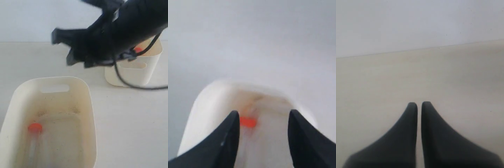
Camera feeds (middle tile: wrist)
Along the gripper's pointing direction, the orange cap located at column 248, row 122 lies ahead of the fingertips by 198 millimeters.
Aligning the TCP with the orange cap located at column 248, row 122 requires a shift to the left.
